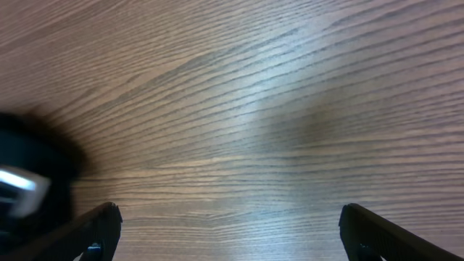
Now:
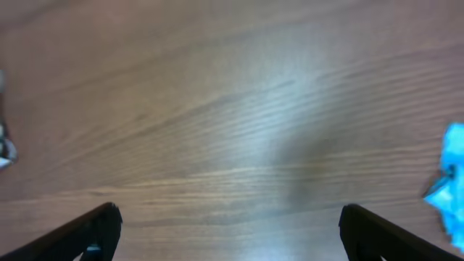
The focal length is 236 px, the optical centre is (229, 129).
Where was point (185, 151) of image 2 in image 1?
[151, 135]
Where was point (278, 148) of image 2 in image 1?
[274, 130]
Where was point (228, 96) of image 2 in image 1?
[201, 57]
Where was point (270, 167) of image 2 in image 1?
[262, 156]
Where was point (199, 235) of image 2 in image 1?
[177, 237]
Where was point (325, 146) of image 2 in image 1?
[342, 125]
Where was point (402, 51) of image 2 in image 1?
out of view
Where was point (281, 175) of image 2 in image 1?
[279, 165]
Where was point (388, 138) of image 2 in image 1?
[438, 111]
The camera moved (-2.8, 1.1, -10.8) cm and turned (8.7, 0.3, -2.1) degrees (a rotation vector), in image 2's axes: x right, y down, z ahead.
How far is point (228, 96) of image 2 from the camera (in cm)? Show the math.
Same point in image 1: (201, 57)
Lens distortion: small
Corrected for the turn = (201, 57) rotated by (-8.7, -0.3, 2.1) degrees = (203, 94)
Parallax in x = 203 - 228 = -25 px
Pixels from centre = 203 - 229 = -26 px
Depth = (focal length * move right - pixels from centre * move ahead) / parallax = (236 * (-2.8) - (-26) * (-10.8)) / (-25) = (-660.8 - 280.8) / (-25) = -941.6 / (-25) = 37.7 cm
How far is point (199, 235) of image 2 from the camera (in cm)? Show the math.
Same point in image 1: (177, 237)
Lens distortion: small
Corrected for the turn = (177, 237) rotated by (-8.7, -0.3, 2.1) degrees = (166, 282)
Parallax in y = 282 - 235 = 47 px
Pixels from centre = 282 - 129 = 153 px
Depth = (focal length * move down - pixels from centre * move ahead) / parallax = (236 * 1.1 - 153 * (-10.8)) / 47 = (259.6 - (-1652.4)) / 47 = 1912 / 47 = 40.7 cm
